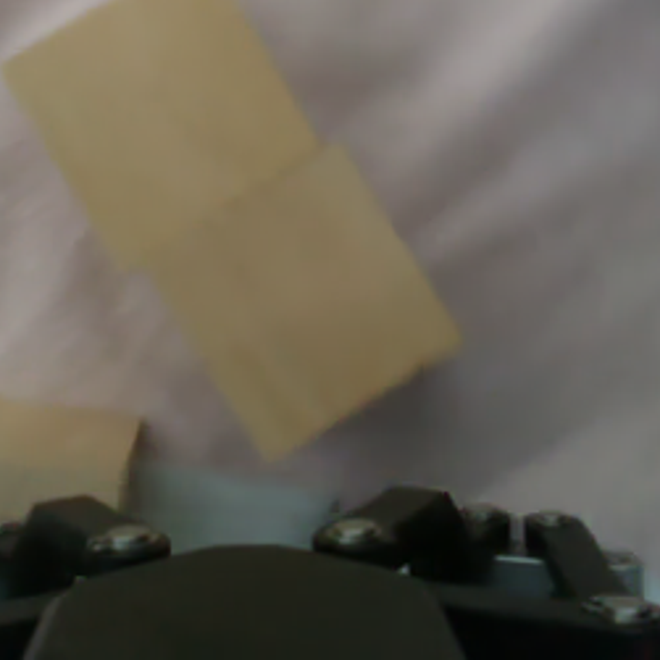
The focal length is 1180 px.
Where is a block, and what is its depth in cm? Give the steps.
Pixel: (145, 85)
Opposite edges: (61, 168), (261, 48)
Apparent span = √((261 − 61)² + (168 − 48)²) = 233 px
True span ≈ 5.8 cm
Depth = focal length × true span ÷ apparent span = 1180 × 5.8 ÷ 233 = 29.4 cm
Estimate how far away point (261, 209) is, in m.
0.293
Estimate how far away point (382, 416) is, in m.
0.352
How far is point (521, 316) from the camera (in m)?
0.353
